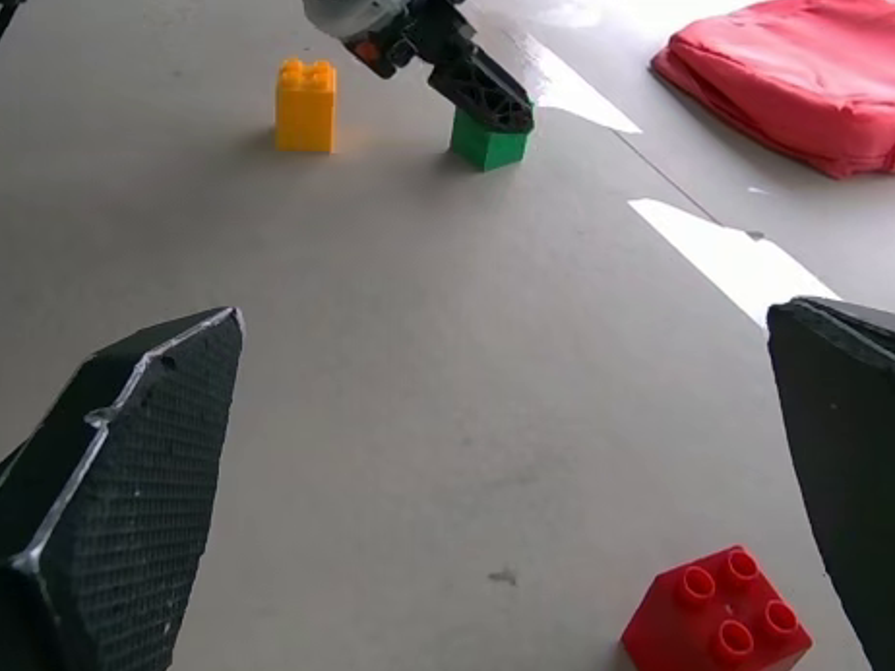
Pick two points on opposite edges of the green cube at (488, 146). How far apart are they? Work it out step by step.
True size ≈ 4.1 cm
Edge pixels: (453, 134), (522, 159)
Size in pixels = √((522 − 453)² + (159 − 134)²) = 73 px
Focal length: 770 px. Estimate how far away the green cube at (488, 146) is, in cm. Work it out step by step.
Distance from the camera = focal length × true size / size in pixels = 770 × 4.1 / 73 = 43.2 cm
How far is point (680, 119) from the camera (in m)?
0.505
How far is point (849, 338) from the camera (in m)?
0.081
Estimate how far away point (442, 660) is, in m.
0.213
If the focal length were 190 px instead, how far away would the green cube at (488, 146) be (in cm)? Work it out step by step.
Distance from the camera = focal length × true size / size in pixels = 190 × 4.1 / 73 = 10.7 cm
